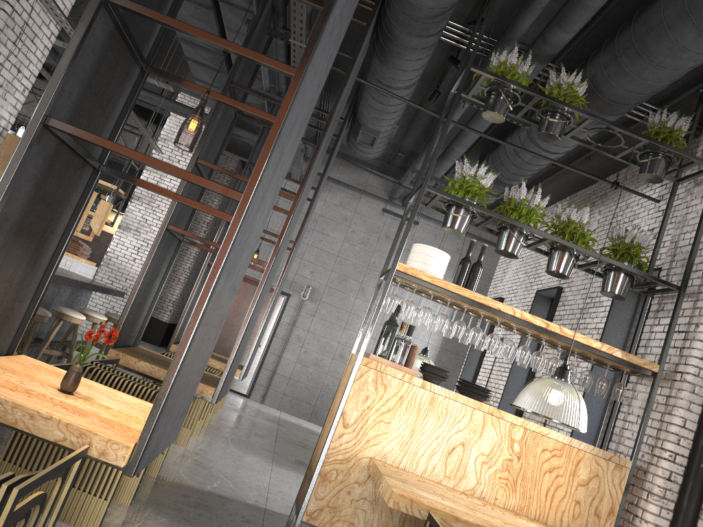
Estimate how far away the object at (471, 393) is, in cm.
499.2
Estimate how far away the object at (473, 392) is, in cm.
499.4
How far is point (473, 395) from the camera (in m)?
4.97
